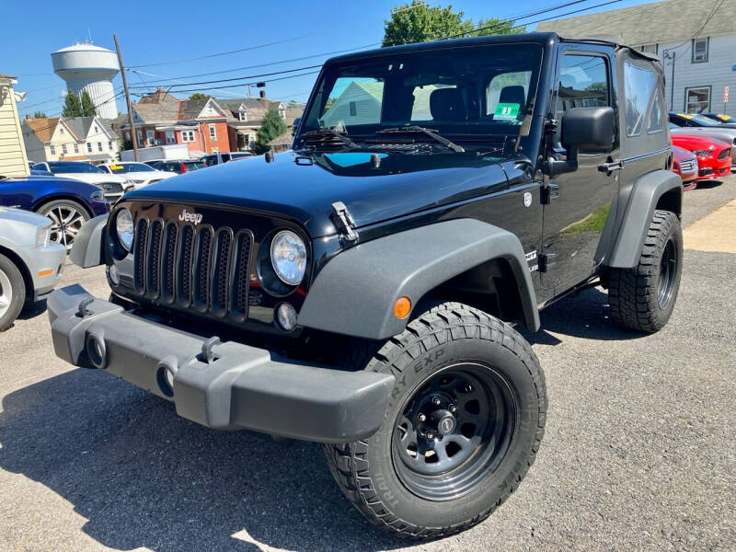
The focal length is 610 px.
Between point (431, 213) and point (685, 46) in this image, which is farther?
point (685, 46)

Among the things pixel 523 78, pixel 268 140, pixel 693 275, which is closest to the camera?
pixel 523 78

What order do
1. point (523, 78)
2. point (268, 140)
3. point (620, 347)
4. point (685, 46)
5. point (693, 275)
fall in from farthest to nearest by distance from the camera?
point (268, 140)
point (685, 46)
point (693, 275)
point (620, 347)
point (523, 78)

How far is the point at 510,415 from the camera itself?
2.53 m

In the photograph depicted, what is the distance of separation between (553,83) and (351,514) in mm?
2349

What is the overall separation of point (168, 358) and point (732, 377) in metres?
3.28

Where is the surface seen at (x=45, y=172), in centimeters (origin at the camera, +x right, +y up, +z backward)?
(-807, 259, -1525)

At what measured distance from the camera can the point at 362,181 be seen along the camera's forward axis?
8.23 feet

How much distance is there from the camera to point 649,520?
2.43 metres

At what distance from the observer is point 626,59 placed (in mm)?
3998

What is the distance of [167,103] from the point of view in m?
67.8

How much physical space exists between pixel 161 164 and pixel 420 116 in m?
24.3

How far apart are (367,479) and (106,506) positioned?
130 centimetres

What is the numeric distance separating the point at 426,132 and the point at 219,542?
7.32 feet

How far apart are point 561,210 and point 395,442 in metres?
1.69

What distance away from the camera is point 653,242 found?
4.09 m

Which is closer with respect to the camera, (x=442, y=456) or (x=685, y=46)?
(x=442, y=456)

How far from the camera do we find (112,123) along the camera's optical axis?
76125 millimetres

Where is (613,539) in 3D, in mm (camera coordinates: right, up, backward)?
(939, -1010, -2336)

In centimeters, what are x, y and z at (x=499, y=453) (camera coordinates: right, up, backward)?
(55, -74, -254)

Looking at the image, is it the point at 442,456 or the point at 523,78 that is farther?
the point at 523,78

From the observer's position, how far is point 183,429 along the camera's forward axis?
3.31m

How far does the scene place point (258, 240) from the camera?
7.59ft
